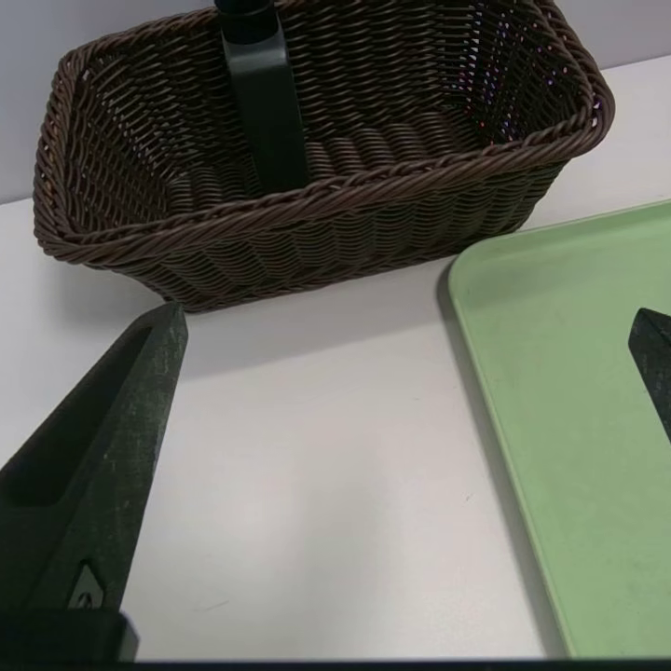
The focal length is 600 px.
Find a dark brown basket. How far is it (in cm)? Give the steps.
Position in the image: (326, 219)
Edges: (32, 194), (600, 72)
Size in pixels = √((600 - 32)² + (194 - 72)²) = 581 px
True size ≈ 30.1 cm
Distance = focal length × true size / size in pixels = 600 × 30.1 / 581 = 31.1 cm
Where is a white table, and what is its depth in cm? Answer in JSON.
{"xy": [289, 486], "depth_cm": 30.7}
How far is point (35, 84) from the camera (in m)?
0.415
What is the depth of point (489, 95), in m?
0.409
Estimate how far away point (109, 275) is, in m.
0.415
